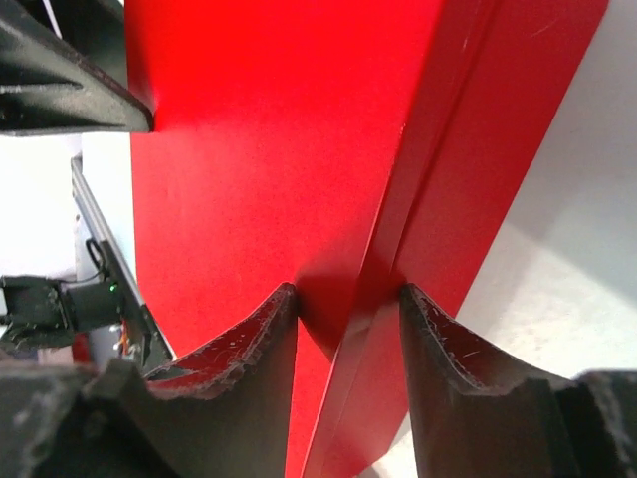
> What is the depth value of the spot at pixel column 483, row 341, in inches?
3.5
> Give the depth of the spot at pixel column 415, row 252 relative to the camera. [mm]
126
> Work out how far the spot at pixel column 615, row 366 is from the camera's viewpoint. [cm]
13.1
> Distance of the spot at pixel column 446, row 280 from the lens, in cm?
15.1
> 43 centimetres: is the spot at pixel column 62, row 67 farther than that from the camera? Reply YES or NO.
NO
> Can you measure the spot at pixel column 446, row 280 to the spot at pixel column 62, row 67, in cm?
20.4
